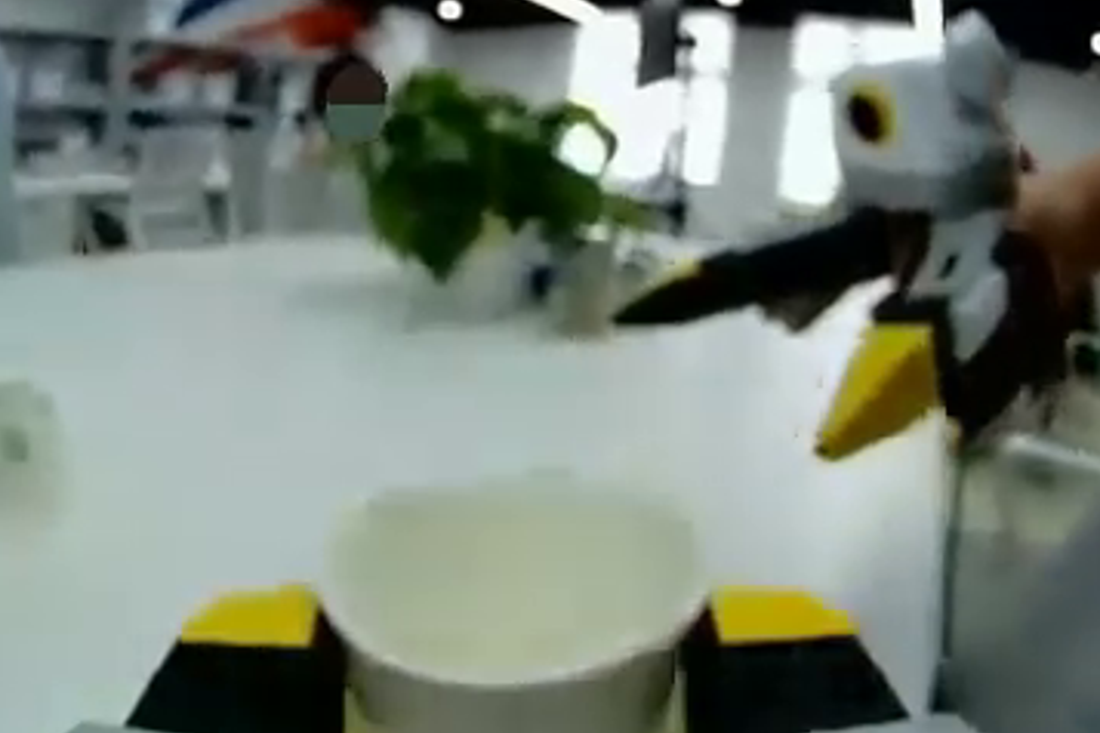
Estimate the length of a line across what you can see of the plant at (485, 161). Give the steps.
Physical size ≈ 30.7 cm
Edge pixels: (367, 195), (607, 127)
Size in pixels = √((607 - 367)² + (195 - 127)²) = 249 px
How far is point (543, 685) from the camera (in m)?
0.07
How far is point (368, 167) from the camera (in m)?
0.80
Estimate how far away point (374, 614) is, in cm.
8.3
